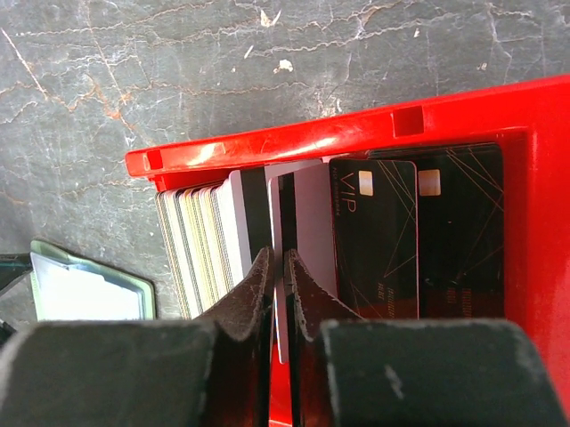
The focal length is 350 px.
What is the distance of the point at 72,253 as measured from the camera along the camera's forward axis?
315mm

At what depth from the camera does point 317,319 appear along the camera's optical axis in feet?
0.252

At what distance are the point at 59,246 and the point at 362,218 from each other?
0.985ft

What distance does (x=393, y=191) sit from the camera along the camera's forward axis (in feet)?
0.437

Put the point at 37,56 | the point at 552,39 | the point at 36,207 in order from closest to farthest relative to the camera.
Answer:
the point at 552,39 → the point at 37,56 → the point at 36,207

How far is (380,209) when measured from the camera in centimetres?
14.0

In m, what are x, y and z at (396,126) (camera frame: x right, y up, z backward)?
(0.027, 0.021, -0.083)

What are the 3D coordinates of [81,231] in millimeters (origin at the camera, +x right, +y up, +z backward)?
(-175, -15, -299)

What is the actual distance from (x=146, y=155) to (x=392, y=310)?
117 mm

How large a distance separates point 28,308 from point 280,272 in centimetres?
39.0

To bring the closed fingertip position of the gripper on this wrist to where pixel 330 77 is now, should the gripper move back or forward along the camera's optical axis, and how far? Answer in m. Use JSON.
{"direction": "forward", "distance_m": 0.020}

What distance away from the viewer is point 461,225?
0.129 m

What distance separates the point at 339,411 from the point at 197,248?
14.5cm

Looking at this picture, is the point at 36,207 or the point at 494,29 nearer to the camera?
the point at 494,29

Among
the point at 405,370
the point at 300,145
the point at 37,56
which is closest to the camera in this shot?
the point at 405,370

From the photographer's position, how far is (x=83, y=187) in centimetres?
28.2

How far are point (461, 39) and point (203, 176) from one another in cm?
12.7

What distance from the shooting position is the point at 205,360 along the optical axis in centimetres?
3.3

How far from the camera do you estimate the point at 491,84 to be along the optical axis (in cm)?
14.1

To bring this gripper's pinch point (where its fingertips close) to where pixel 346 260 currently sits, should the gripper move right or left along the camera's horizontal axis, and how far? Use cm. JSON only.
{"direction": "right", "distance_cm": 3.1}

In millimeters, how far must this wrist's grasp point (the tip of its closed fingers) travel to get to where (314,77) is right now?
90

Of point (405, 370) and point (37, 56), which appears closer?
point (405, 370)

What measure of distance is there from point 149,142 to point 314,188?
14.2cm

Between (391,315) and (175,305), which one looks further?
(175,305)

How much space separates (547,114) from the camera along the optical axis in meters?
0.070

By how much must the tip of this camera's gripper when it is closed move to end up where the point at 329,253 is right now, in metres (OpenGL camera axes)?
(0.023, 0.000, -0.011)

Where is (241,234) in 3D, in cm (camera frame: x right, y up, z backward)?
(-1.8, -0.8, -15.0)
